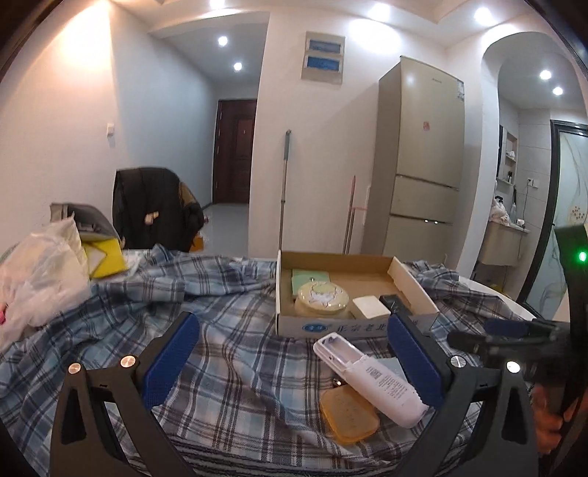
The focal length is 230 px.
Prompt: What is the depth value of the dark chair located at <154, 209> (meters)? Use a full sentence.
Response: The dark chair located at <154, 209> sits 1.226 meters from the camera.

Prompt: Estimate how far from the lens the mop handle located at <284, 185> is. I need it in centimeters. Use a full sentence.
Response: The mop handle located at <284, 185> sits 167.6 centimeters from the camera.

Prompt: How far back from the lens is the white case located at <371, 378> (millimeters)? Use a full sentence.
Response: From the viewpoint of this photo, the white case located at <371, 378> is 179 millimeters away.

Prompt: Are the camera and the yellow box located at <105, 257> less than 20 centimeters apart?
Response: no

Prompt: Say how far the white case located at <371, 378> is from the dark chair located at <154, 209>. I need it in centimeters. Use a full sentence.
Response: A straight line from the white case located at <371, 378> to the dark chair located at <154, 209> would be 146.4 centimeters long.

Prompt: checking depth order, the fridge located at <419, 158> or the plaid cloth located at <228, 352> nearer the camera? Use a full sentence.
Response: Out of the fridge located at <419, 158> and the plaid cloth located at <228, 352>, closest to the camera is the plaid cloth.

